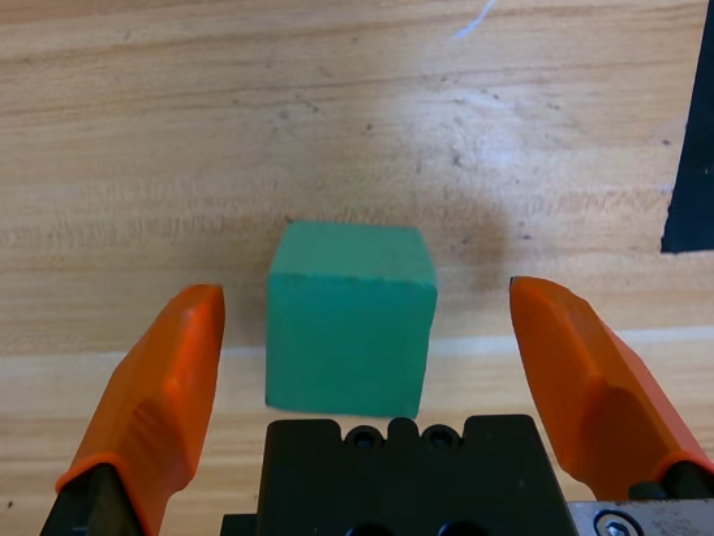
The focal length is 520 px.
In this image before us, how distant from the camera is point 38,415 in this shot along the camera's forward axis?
18.5 cm

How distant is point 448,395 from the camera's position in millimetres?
181

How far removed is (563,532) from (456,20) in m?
0.121

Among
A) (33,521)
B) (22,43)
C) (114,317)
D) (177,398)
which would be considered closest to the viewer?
(177,398)

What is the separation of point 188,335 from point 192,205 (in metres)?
0.058

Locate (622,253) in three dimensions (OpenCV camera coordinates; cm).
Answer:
(8.2, -0.4, 16.1)

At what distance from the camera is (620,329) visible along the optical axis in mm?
171

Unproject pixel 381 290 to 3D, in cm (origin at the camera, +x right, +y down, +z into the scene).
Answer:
(0.6, 0.5, 12.1)

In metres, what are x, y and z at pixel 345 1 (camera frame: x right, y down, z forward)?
(-0.003, -0.069, 0.133)

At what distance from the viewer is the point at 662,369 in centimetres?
17.7

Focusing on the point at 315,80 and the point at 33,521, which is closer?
the point at 315,80

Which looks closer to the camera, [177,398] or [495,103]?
[177,398]

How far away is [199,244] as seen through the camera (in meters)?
0.159

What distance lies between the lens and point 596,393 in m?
0.100

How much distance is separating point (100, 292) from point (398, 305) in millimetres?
104

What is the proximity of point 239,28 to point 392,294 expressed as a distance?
0.082m

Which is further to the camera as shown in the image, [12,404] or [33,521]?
[33,521]

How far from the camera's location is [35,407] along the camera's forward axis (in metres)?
0.184

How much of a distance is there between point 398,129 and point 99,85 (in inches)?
3.35

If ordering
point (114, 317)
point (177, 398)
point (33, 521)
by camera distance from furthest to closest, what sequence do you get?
1. point (33, 521)
2. point (114, 317)
3. point (177, 398)

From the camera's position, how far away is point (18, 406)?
184mm

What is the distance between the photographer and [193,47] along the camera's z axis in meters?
0.137

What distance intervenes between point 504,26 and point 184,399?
12.1cm
